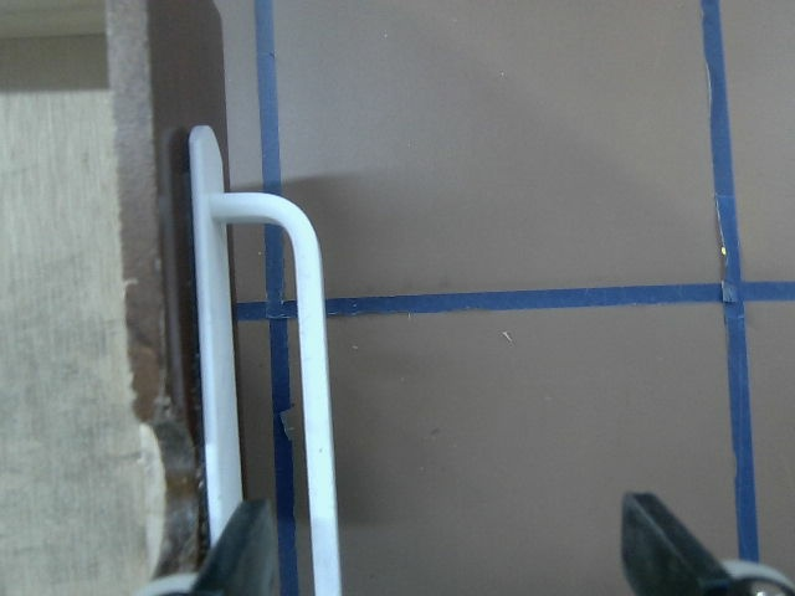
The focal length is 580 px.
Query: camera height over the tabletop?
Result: Approx. 304mm.
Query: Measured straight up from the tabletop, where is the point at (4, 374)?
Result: Approx. 114mm.
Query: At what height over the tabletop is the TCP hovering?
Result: Approx. 141mm.
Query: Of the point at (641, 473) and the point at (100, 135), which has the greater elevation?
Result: The point at (100, 135).
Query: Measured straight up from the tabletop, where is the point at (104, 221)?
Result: Approx. 111mm.
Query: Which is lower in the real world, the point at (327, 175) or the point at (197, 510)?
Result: The point at (327, 175).
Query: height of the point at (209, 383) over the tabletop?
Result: Approx. 153mm.
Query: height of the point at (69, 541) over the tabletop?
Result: Approx. 110mm.
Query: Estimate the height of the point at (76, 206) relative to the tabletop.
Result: Approx. 113mm.
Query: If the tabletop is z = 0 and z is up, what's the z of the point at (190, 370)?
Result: Approx. 159mm.
